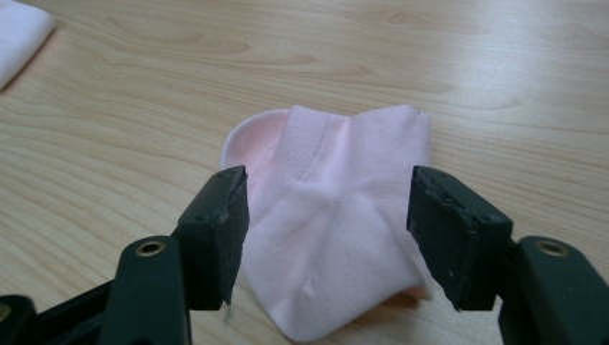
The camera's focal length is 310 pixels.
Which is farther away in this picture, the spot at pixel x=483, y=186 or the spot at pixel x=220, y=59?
spot at pixel x=220, y=59
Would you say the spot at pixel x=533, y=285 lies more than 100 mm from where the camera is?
no
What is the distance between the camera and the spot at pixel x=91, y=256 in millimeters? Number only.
142
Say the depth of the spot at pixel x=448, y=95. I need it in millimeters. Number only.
171
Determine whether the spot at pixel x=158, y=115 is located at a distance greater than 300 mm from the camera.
no
